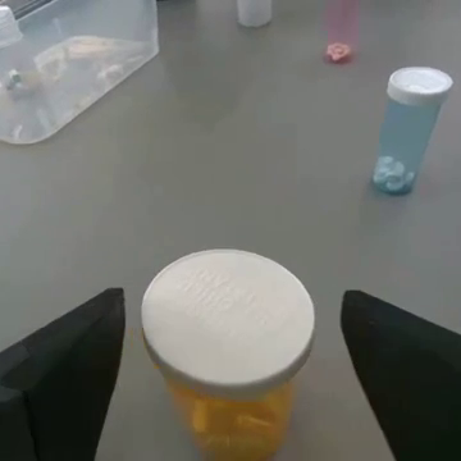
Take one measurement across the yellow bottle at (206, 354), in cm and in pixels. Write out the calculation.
Actual span ≈ 3.7 cm
Edge pixels: (149, 354), (309, 354)
Apparent span = 309 - 149 = 160 px
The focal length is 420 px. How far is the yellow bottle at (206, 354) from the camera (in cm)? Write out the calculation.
Distance from the camera = focal length * actual span / apparent span = 420 * 3.7 / 160 = 9.7 cm
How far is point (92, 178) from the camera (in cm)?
26.5
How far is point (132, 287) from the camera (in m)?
0.201
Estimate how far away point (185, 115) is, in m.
0.305
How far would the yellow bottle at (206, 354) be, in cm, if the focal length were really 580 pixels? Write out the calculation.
Distance from the camera = focal length * actual span / apparent span = 580 * 3.7 / 160 = 13.4 cm
